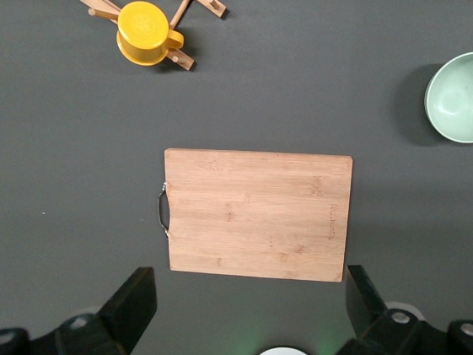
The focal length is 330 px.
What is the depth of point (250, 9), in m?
0.532
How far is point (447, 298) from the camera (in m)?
0.614
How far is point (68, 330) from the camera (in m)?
0.101
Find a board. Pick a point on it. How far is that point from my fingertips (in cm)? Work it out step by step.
Where the fingertips would meet: at (251, 287), depth: about 16.4 cm
Board: at (255, 214), depth: about 59.3 cm
Forward = object depth - fingertip depth = 59.3 - 16.4 = 42.9 cm
Right of the fingertips: about -1.9 cm
Down from the fingertips: about 3.0 cm
Straight-line distance = sqrt(forward^2 + right^2 + down^2) = sqrt(42.9^2 + (-1.9)^2 + 3.0^2) = 43.0 cm
